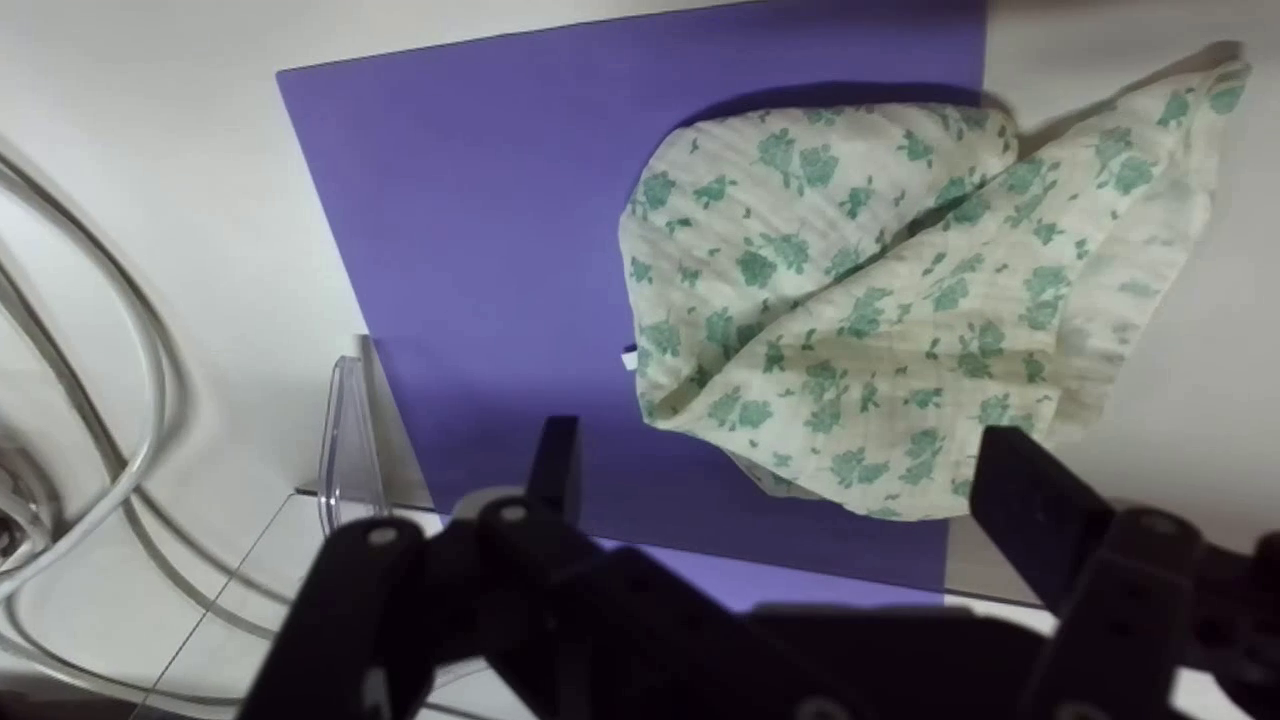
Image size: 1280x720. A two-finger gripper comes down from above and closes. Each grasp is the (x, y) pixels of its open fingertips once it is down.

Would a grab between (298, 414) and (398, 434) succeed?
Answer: Yes

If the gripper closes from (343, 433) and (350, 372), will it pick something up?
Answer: No

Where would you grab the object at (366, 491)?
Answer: [[311, 438], [392, 454]]

